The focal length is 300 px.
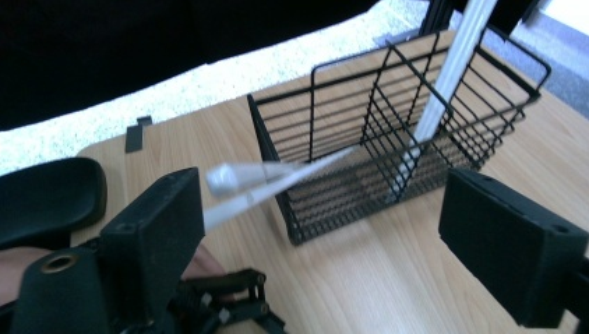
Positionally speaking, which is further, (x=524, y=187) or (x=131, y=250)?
(x=524, y=187)

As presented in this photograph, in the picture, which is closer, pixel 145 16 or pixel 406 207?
pixel 406 207

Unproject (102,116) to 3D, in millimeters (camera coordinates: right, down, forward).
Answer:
(-858, -225, 1345)

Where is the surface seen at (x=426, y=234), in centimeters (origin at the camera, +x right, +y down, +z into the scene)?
(12.9, 6.6, 29.7)

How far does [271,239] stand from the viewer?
0.995 feet

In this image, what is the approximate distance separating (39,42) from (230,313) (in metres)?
1.061

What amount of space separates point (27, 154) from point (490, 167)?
5.244 ft

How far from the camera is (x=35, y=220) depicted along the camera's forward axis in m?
0.297

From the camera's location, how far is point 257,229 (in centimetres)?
31.0

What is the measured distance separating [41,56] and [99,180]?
0.859 m

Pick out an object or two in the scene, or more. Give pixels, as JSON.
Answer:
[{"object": "basket", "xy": [395, 132]}, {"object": "white utensils", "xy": [270, 182]}]

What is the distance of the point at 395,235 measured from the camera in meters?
0.298

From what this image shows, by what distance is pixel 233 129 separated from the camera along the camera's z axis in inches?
15.41

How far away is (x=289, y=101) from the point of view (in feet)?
1.364

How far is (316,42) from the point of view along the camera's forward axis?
1.539m

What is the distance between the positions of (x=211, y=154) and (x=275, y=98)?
168 mm

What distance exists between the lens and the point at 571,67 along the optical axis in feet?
4.426

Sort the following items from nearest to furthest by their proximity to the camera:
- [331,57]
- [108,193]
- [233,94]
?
[108,193], [233,94], [331,57]
